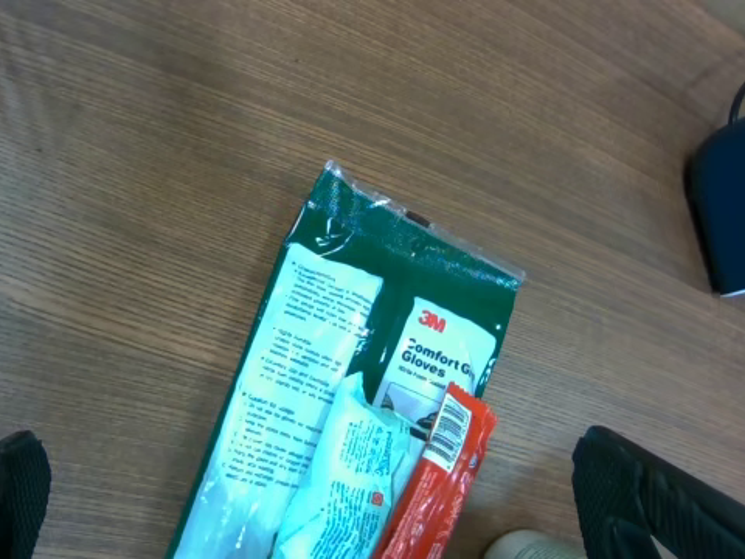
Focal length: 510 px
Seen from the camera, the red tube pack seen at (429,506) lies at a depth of 21.6 cm.
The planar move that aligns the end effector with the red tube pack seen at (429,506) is 5.1 cm to the right and 11.0 cm down.
